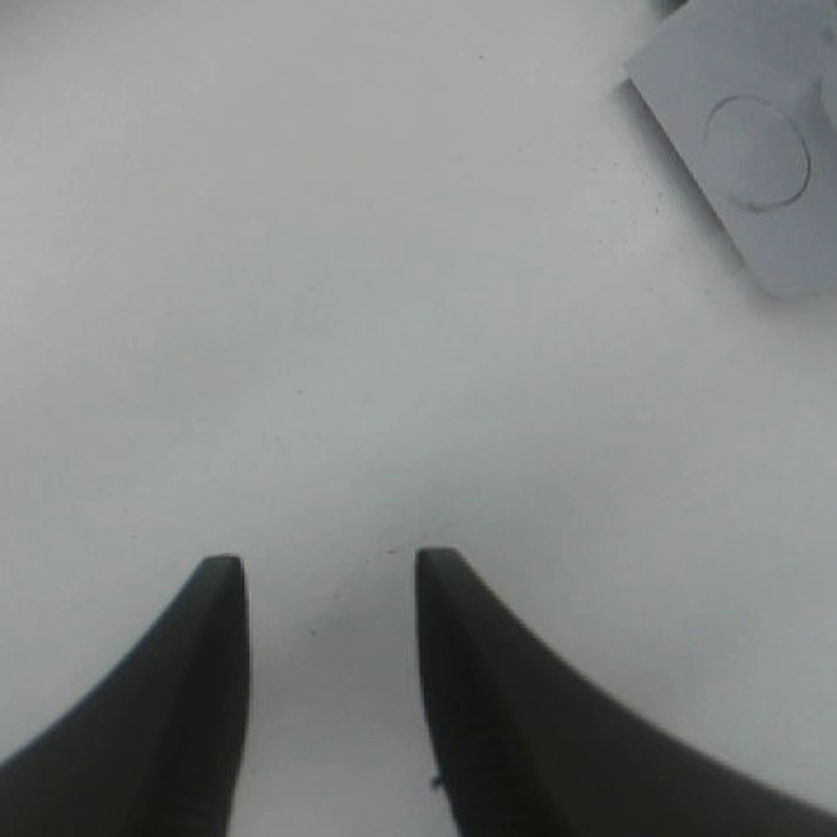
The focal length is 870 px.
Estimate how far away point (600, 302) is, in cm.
29.5
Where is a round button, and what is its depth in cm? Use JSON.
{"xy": [757, 152], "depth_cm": 24.3}
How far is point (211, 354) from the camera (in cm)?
25.4
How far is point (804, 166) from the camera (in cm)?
23.2
